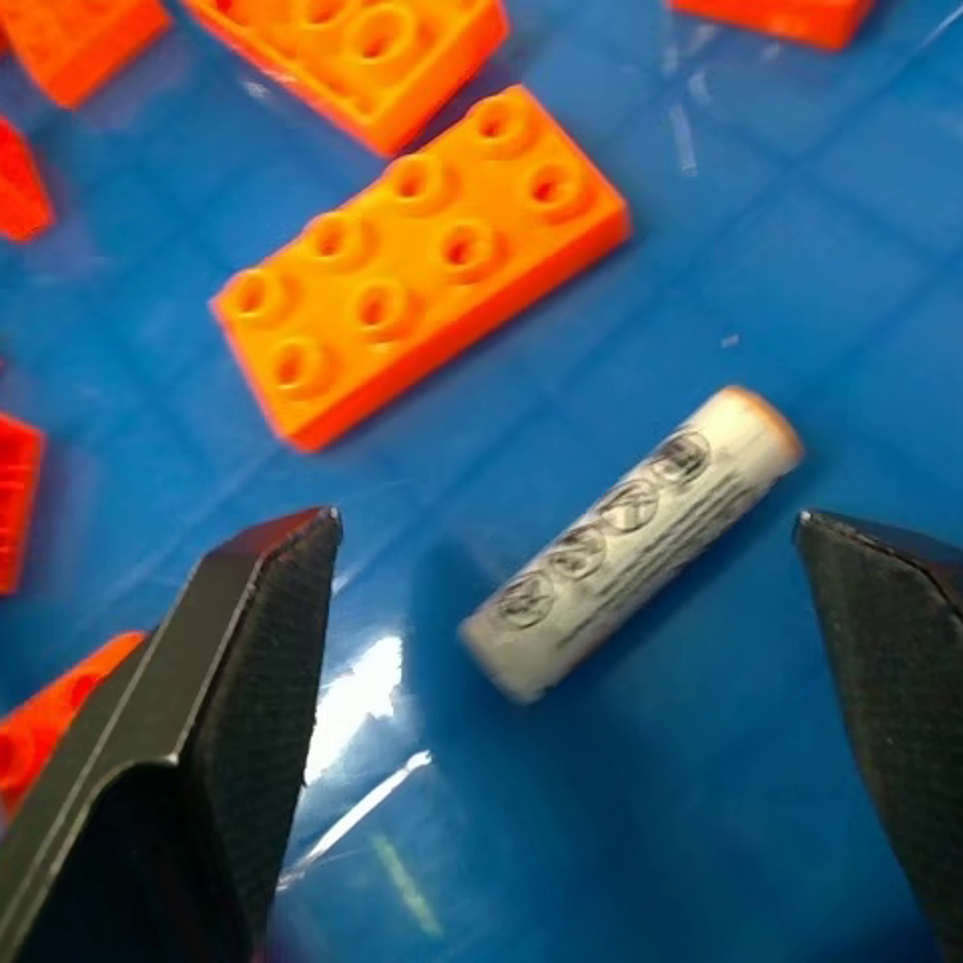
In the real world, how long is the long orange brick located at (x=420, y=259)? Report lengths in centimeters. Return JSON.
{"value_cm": 6.5}
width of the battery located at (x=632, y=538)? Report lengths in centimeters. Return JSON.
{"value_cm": 1.4}
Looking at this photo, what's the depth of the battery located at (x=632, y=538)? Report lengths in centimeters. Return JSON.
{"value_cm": 10.4}
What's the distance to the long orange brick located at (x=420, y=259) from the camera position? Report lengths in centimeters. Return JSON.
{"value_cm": 12.8}
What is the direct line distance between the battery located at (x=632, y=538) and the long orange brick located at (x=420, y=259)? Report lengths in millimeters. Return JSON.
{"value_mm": 57}
